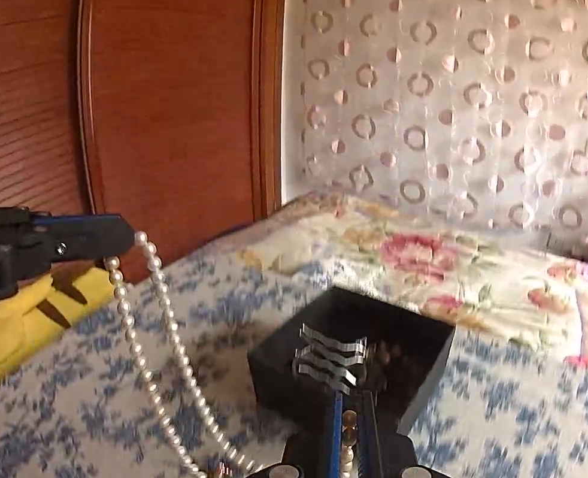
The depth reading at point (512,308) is 87.5cm.
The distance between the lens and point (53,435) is 25.2cm.
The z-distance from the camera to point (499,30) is 152.2cm.
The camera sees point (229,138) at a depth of 130.9cm.
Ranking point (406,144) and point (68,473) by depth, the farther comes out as point (406,144).
